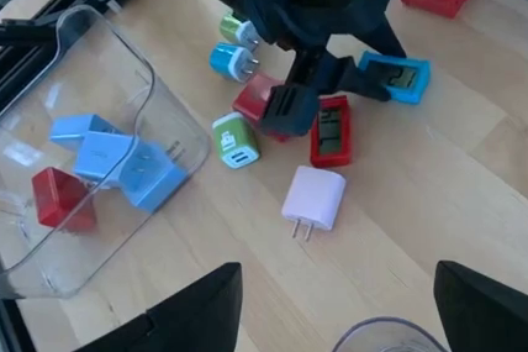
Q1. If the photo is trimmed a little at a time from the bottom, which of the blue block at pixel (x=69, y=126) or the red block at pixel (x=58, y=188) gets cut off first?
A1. The red block.

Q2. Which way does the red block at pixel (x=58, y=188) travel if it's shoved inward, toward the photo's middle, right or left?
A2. Right.

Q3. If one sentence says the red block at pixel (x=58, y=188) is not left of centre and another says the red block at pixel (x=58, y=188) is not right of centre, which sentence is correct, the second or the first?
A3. The second.

